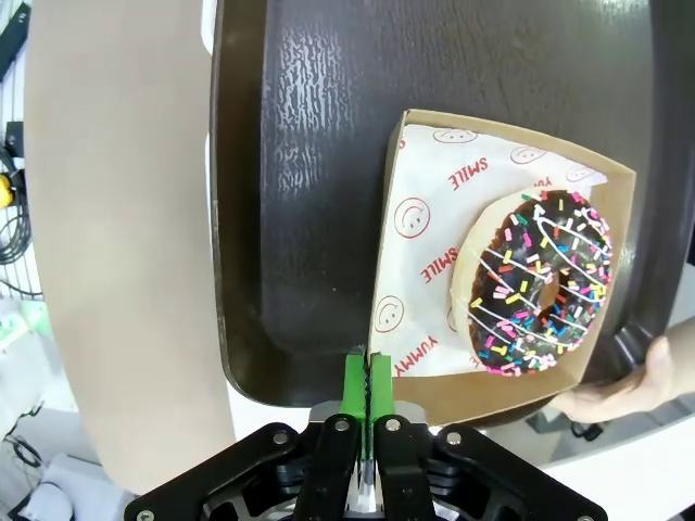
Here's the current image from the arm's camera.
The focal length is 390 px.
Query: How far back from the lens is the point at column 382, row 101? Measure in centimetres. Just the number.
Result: 18.6
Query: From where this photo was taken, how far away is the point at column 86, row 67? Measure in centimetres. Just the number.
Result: 32.1
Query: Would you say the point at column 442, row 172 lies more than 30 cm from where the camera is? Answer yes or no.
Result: no
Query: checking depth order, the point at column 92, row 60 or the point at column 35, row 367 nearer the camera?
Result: point at column 92, row 60
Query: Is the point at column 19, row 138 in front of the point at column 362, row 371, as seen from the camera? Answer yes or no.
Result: no
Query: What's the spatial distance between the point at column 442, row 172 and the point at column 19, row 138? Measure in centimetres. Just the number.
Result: 64.9
